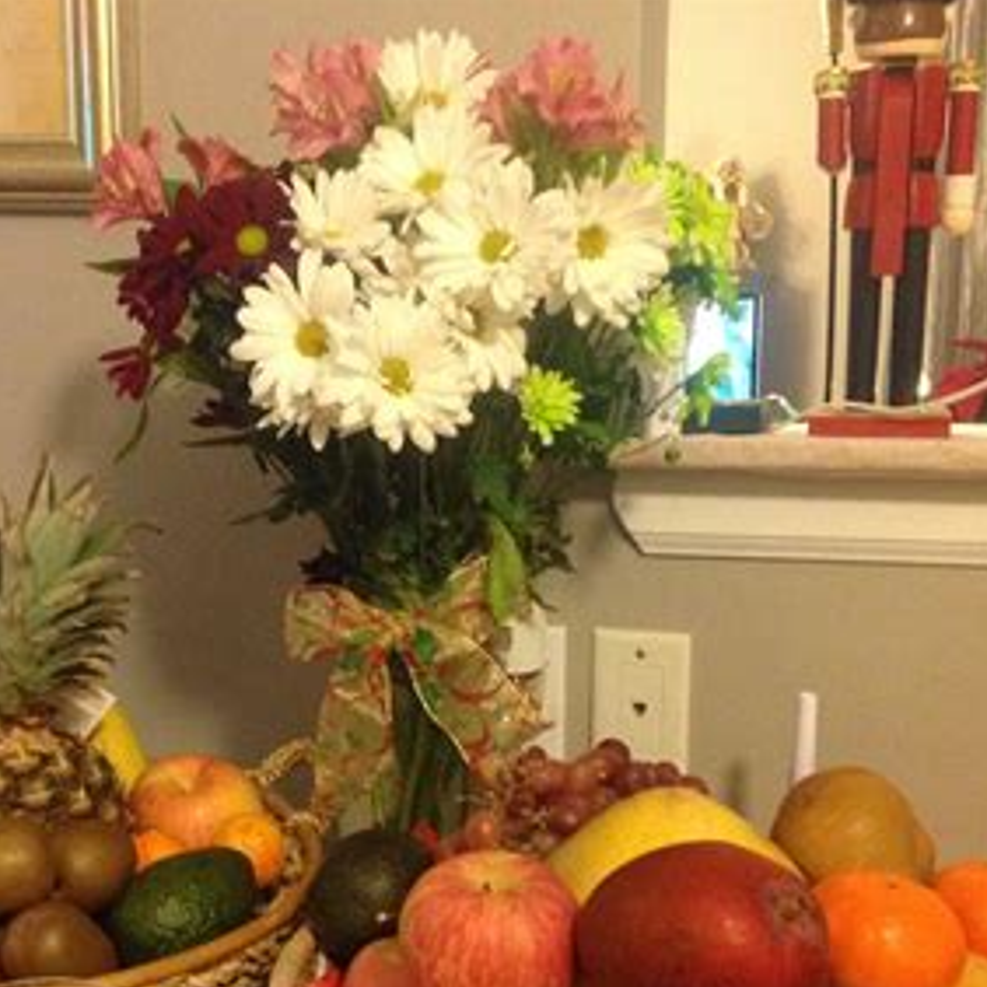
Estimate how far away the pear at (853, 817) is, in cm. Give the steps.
Opposite edges: (770, 835), (930, 835)
Physical size ≈ 9.4 cm
Size in the image = 930 − 770 = 160 px
Focal length ≈ 1540 px
Distance from the camera = focal length × physical size ÷ size in the image = 1540 × 9.4 ÷ 160 = 90.5 cm
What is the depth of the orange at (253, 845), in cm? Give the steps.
Opposite edges: (226, 819), (282, 875)
Physical size ≈ 5.1 cm
Size in the image = √((282 − 226)² + (875 − 819)²) = 79 px
Distance from the camera = focal length × physical size ÷ size in the image = 1540 × 5.1 ÷ 79 = 99.4 cm
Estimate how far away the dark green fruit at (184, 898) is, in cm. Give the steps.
Opposite edges: (107, 929), (255, 874)
Physical size ≈ 9.2 cm
Size in the image = √((255 − 107)² + (929 − 874)²) = 158 px
Distance from the camera = focal length × physical size ÷ size in the image = 1540 × 9.2 ÷ 158 = 89.7 cm
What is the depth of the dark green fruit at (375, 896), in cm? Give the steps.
Opposite edges: (409, 833), (337, 965)
Physical size ≈ 8.4 cm
Size in the image = √((409 − 337)² + (965 − 833)²) = 150 px
Distance from the camera = focal length × physical size ÷ size in the image = 1540 × 8.4 ÷ 150 = 86.2 cm
